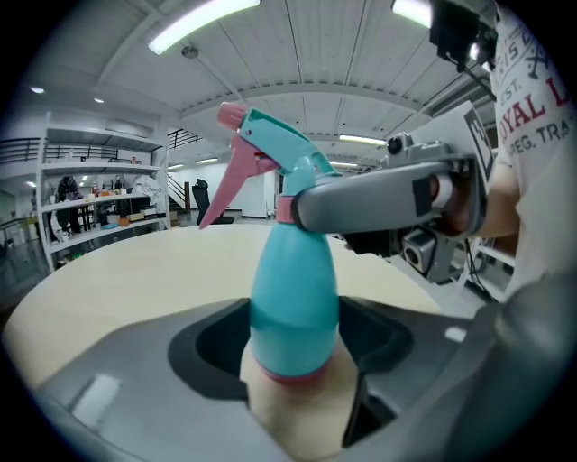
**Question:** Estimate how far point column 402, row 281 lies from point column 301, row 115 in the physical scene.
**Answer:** 3.70 m

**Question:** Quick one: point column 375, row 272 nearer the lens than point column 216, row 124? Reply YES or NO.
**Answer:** YES

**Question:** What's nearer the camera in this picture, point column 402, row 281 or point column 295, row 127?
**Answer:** Point column 402, row 281

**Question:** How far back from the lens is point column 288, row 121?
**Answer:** 2.90 m

